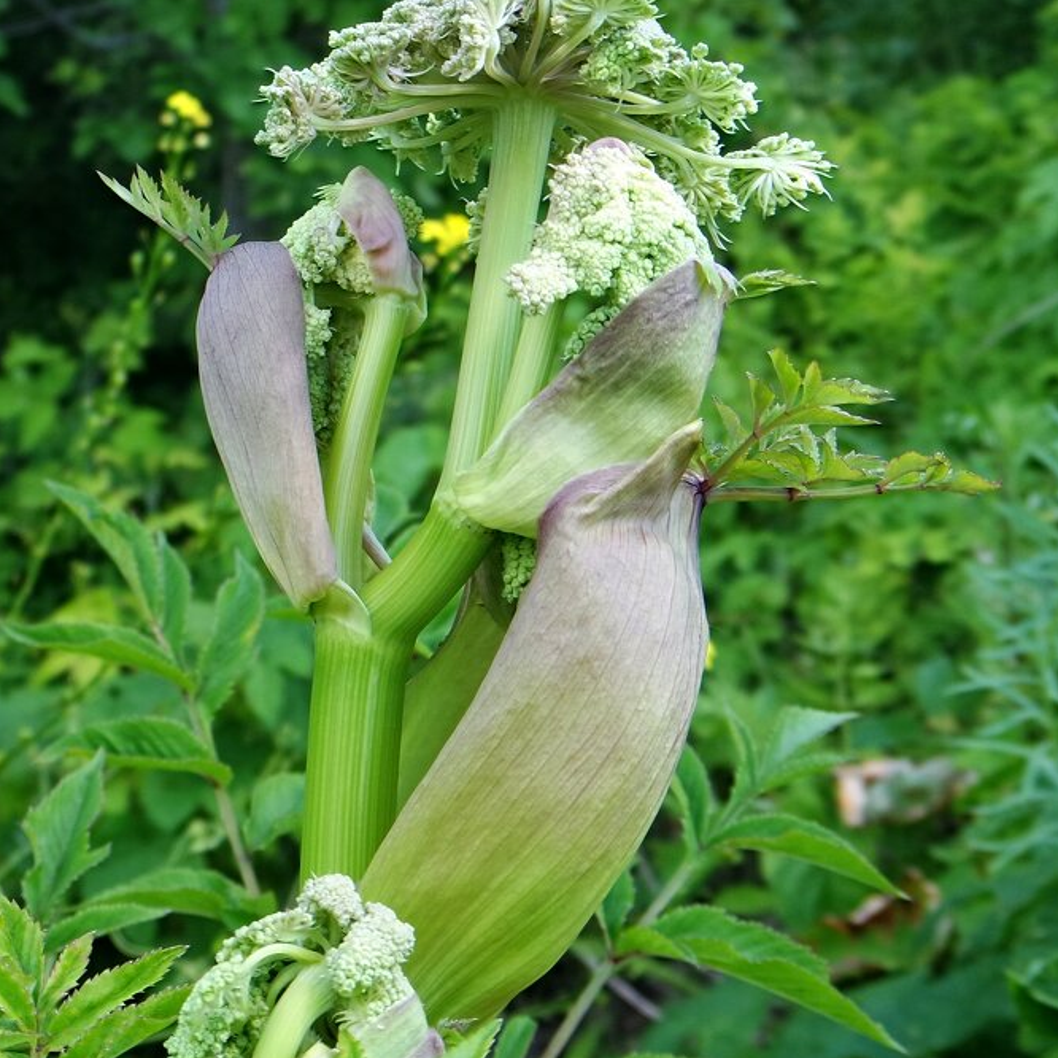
Prompt: How much distance separates the camera from the angelica plant at (517, 478)? Tell me briefly.
Response: The camera is 526 mm from the angelica plant at (517, 478).

Prompt: What is the longest measurement of the thick green stem at (493, 267)? Tell me briefly.
Response: About 99 mm, I think.

Prompt: The inflated leaf sheath at (555, 741): how long? Tell me briefly.
Response: My estimate is 151 mm.

Prompt: How far off is the inflated leaf sheath at (555, 741) from the umbel flower head at (547, 59)? Tell me briefly.
Response: It comes to 169 mm.

